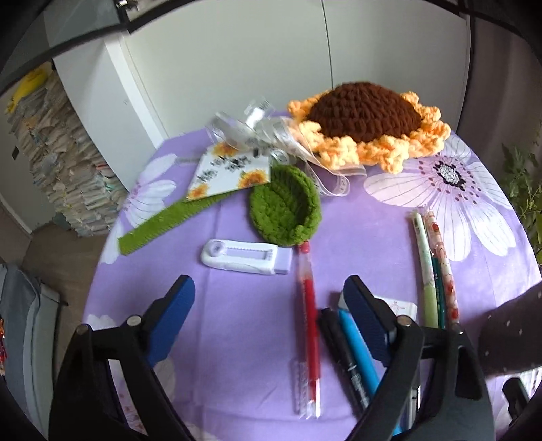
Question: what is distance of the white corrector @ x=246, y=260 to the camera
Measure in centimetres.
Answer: 16.3 centimetres

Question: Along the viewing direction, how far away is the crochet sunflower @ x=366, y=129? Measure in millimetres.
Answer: 168 millimetres

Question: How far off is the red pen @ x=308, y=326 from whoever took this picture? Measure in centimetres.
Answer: 12.9 centimetres

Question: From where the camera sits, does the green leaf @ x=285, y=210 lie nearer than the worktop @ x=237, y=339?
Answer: no

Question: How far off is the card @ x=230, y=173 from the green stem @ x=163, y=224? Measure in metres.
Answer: 0.091 metres

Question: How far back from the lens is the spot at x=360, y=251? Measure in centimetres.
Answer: 16.2 centimetres

